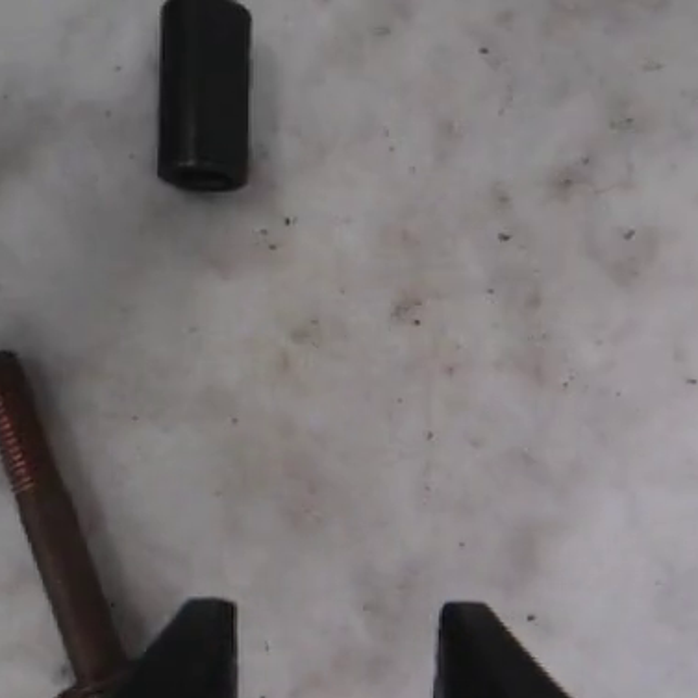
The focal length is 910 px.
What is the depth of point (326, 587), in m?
0.19
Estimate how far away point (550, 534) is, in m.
0.20
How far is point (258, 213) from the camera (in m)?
0.19
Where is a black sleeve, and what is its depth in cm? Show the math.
Location: (202, 93)
Edges: (160, 95), (249, 96)
Size in pixels = √((249 - 160)² + (96 - 95)²) = 89 px
Physical size ≈ 1.7 cm
Distance from the camera = focal length · physical size / size in pixels = 910 · 1.7 / 89 = 17.4 cm
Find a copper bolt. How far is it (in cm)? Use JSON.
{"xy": [41, 517], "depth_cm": 17.0}
